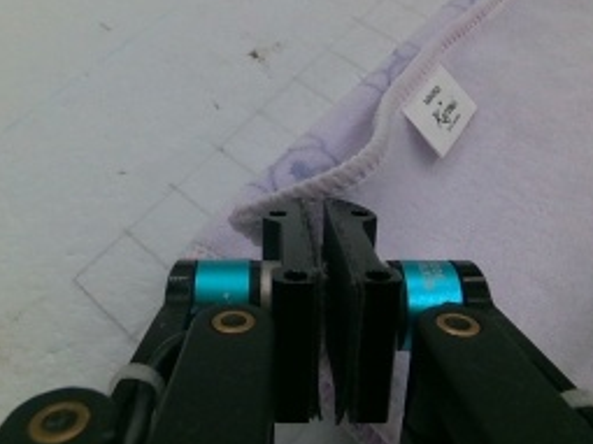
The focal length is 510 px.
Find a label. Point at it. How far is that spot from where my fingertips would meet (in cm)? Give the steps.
Where the fingertips would meet: at (311, 247), depth ≈ 11.2 cm
Label: at (440, 117), depth ≈ 16.4 cm
Forward = object depth - fingertip depth = 16.4 - 11.2 = 5.2 cm
Right of the fingertips ≈ 4.7 cm
Down from the fingertips ≈ -3.9 cm
Distance = sqrt(forward^2 + right^2 + down^2) = sqrt(5.2^2 + 4.7^2 + (-3.9)^2) = 8.0 cm
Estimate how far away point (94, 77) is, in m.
0.17
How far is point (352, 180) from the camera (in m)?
0.13
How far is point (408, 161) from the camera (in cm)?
15.8
